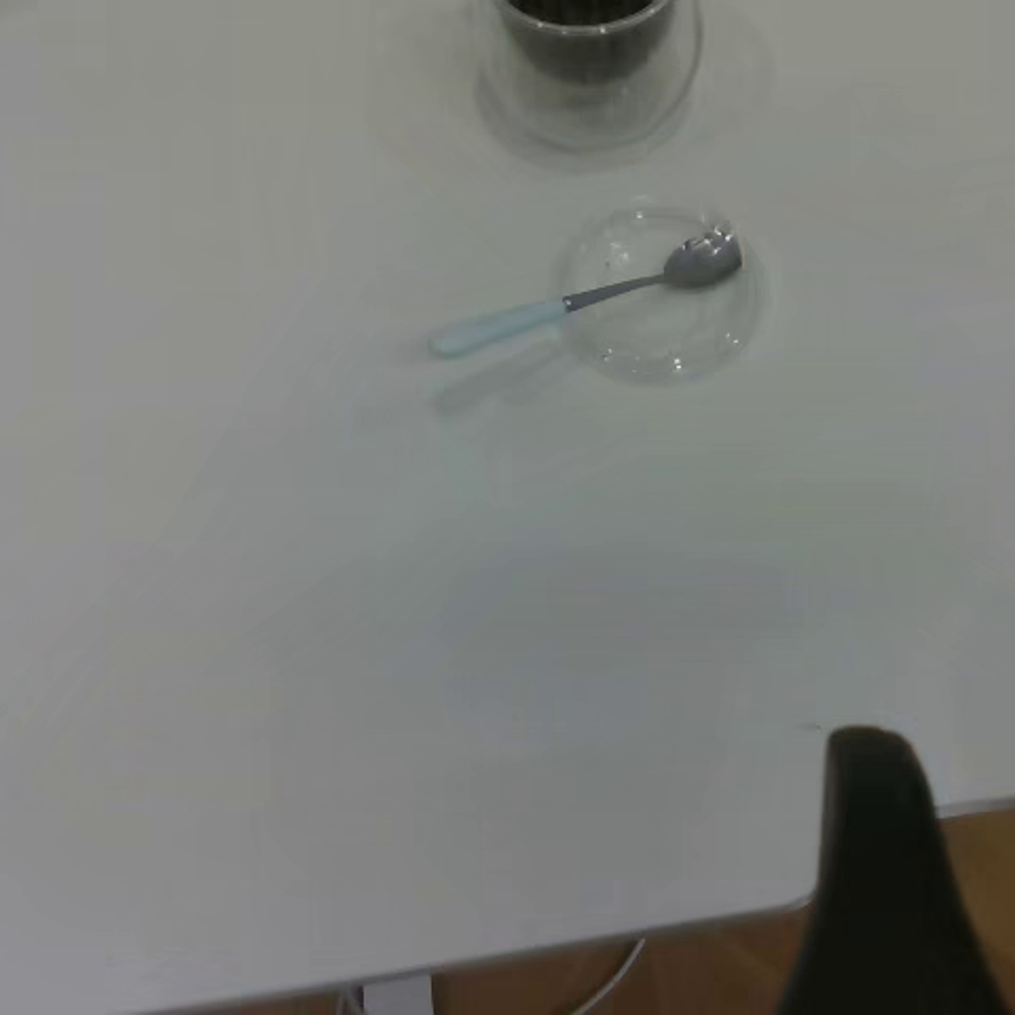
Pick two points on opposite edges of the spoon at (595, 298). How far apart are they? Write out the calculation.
Real size: about 13.7 cm
Edges: (444, 356), (739, 245)
Size in pixels = sqrt((739 - 444)^2 + (356 - 245)^2) = 315 px
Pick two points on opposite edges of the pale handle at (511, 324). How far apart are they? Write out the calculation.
Real size: about 6.0 cm
Edges: (429, 348), (565, 309)
Size in pixels = sqrt((565 - 429)^2 + (348 - 309)^2) = 141 px
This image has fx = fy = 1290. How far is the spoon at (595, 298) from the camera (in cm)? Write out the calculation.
Depth = focal length * real size / size in pixels = 1290 * 13.7 / 315 = 56.1 cm
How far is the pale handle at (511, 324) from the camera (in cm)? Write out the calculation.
Depth = focal length * real size / size in pixels = 1290 * 6.0 / 141 = 54.9 cm
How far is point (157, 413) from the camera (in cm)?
53.7
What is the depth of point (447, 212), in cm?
58.2
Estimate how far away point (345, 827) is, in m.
0.466
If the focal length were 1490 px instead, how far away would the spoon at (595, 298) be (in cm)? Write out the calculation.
Depth = focal length * real size / size in pixels = 1490 * 13.7 / 315 = 64.8 cm
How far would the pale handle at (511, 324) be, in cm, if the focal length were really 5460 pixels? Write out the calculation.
Depth = focal length * real size / size in pixels = 5460 * 6.0 / 141 = 232.3 cm
